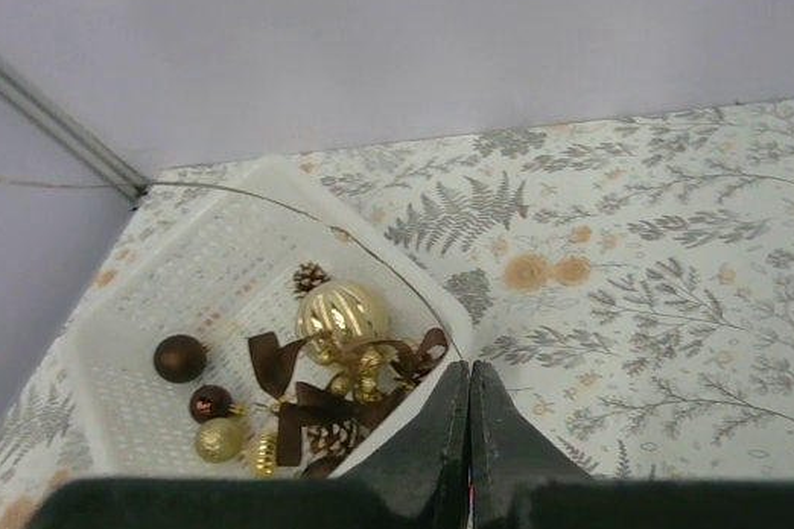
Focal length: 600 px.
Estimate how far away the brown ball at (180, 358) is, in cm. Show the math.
Real span ≈ 4.5 cm
Edge pixels: (180, 335), (180, 382)
Apparent span = 382 − 335 = 47 px
Distance = focal length × real span / apparent span = 600 × 4.5 / 47 = 57.4 cm
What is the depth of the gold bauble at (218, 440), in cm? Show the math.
Real span ≈ 3.6 cm
Edge pixels: (195, 440), (241, 440)
Apparent span = 241 − 195 = 46 px
Distance = focal length × real span / apparent span = 600 × 3.6 / 46 = 47.0 cm
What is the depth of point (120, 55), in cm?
66.7
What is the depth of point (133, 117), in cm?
76.3
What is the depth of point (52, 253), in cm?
80.3
